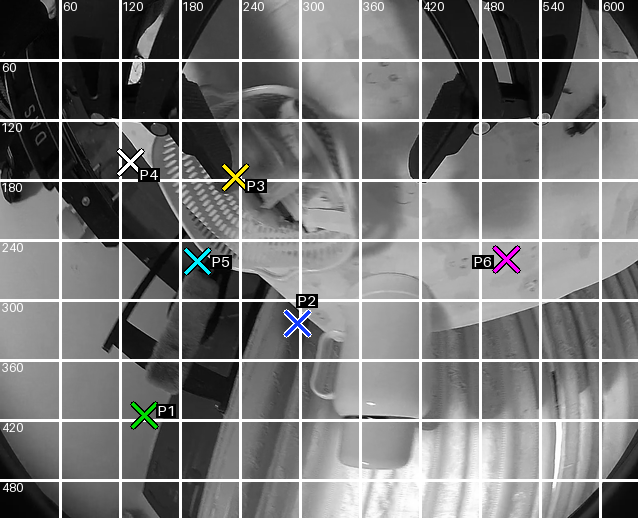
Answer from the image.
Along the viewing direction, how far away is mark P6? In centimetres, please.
25.5 cm
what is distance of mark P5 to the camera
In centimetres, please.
180.4 cm
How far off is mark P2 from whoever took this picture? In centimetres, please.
119.7 cm
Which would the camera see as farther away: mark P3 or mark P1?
mark P1
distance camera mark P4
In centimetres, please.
119.6 cm
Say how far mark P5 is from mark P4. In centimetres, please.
94.7 cm
